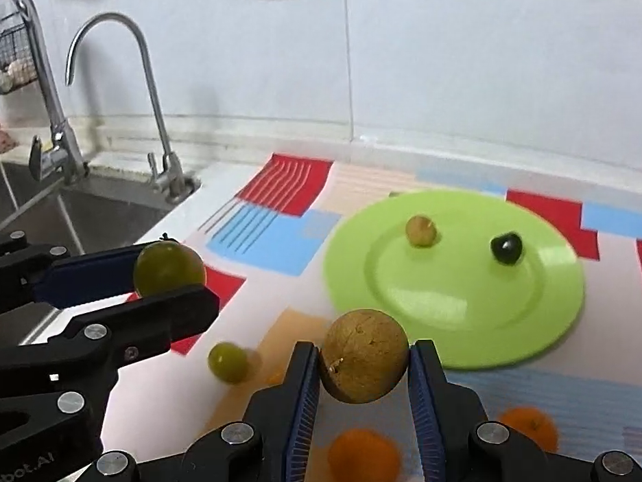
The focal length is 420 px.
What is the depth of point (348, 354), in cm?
11.0
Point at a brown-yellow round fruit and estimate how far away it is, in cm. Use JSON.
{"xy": [365, 355], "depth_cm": 10.9}
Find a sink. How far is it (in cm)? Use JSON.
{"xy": [35, 214], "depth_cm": 53.8}
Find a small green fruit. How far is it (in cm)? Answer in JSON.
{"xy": [228, 362], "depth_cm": 27.2}
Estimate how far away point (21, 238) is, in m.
0.122
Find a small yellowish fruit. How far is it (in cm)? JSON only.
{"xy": [422, 231], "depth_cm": 37.9}
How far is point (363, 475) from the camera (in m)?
0.198
